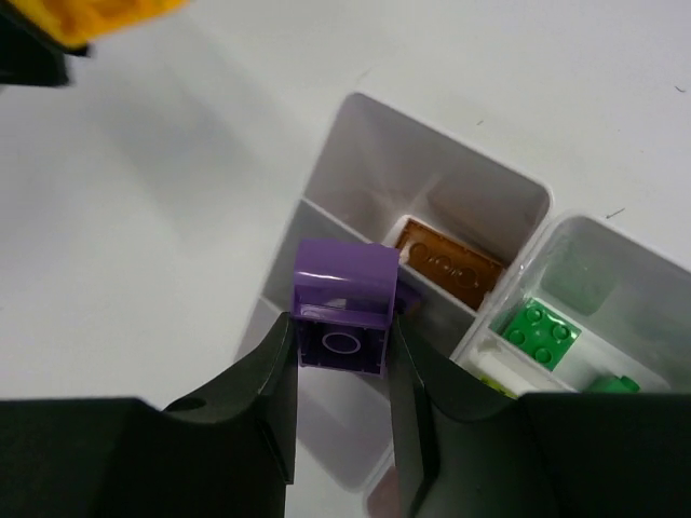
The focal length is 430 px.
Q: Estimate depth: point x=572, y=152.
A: Roughly 10.7 inches.
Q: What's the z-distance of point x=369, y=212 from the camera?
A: It's 10.1 inches away.
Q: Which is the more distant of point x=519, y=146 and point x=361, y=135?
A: It would be point x=519, y=146.
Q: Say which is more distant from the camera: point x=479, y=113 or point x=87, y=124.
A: Point x=87, y=124, I'd say.
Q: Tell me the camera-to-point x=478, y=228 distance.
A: Looks like 9.0 inches.
